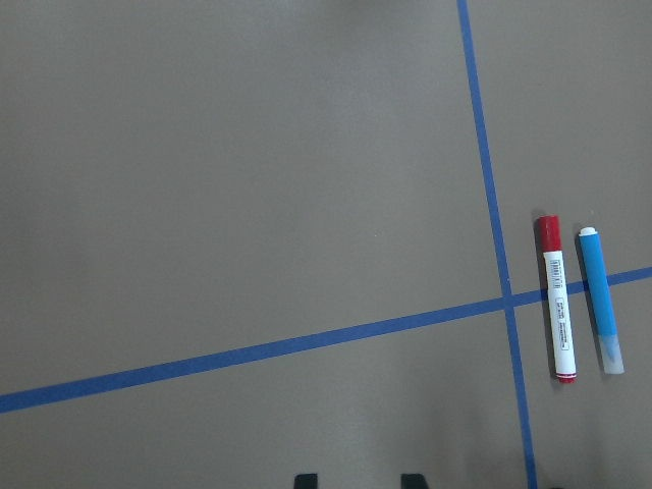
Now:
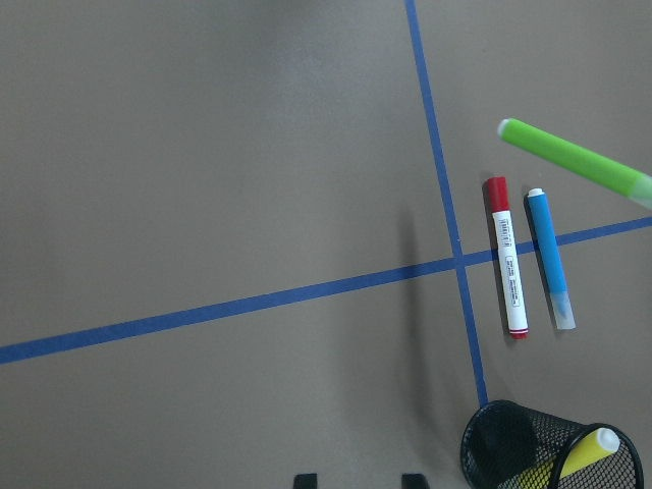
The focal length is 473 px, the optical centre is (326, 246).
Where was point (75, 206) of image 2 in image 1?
[131, 242]
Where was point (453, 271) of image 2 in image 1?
[502, 312]
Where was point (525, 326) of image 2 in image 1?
[573, 371]
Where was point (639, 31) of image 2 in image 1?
out of view
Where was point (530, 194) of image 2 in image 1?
[582, 233]
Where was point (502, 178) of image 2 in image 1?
[555, 217]
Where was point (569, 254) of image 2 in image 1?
[620, 294]
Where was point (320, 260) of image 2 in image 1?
[369, 299]
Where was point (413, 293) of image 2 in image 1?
[460, 335]
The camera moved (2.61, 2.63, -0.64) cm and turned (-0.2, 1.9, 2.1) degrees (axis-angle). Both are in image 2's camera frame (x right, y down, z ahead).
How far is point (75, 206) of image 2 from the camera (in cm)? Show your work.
In image 1: (131, 242)
Lens distortion: small
With the camera's turn undone = (131, 242) rotated by (0.2, -1.9, -2.1) degrees = (112, 248)
Parallax in y = 248 - 206 = 42 px
Pixels from centre = 248 - 246 = 2 px
Depth = (focal length * move down - pixels from centre * move ahead) / parallax = (473 * 2.63 - 2 * (-0.64)) / 42 = (1243.99 - (-1.28)) / 42 = 1245.27 / 42 = 29.6 cm
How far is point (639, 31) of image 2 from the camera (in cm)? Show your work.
In image 1: out of view, so can't triangulate
Depth by eye ≈ 52.9 cm
